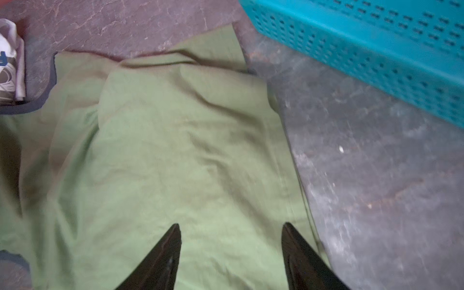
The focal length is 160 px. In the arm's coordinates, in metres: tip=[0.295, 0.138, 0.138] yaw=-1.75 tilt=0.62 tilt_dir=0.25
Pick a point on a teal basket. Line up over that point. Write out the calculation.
Teal basket: pixel (392, 42)
Going straight down, the gripper lands at: (255, 191)
Error right in the image ≈ 0.100 m
Error up in the image ≈ 0.108 m
Image right, in the arm's axes = (cos(yaw), sin(yaw)) = (cos(-1.75), sin(-1.75)) = (-0.178, -0.984)
Image up, in the arm's axes = (-sin(yaw), cos(yaw)) = (0.984, -0.178)
Move = error right × image right + error up × image up = 0.100 × (-0.178, -0.984) + 0.108 × (0.984, -0.178) = (0.088, -0.118) m
New position = tip + move = (0.295, 0.138) + (0.088, -0.118) = (0.383, 0.020) m
Length of the move = √(0.088² + (-0.118)²) = 0.147 m
Lined up already (within 0.02 m)? 0.147 ≥ 0.02, so no
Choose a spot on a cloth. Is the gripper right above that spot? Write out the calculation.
Cloth: pixel (152, 144)
Going straight down, the gripper lands at: (255, 191)
Error right in the image ≈ -0.158 m
Error up in the image ≈ 0.062 m
Image right, in the arm's axes = (cos(yaw), sin(yaw)) = (cos(-1.75), sin(-1.75)) = (-0.178, -0.984)
Image up, in the arm's axes = (-sin(yaw), cos(yaw)) = (0.984, -0.178)
Move = error right × image right + error up × image up = -0.158 × (-0.178, -0.984) + 0.062 × (0.984, -0.178) = (0.089, 0.144) m
New position = tip + move = (0.295, 0.138) + (0.089, 0.144) = (0.384, 0.282) m
Length of the move = √(0.089² + 0.144²) = 0.169 m
Lined up (within 0.02 m)? 0.169 ≥ 0.02, so no
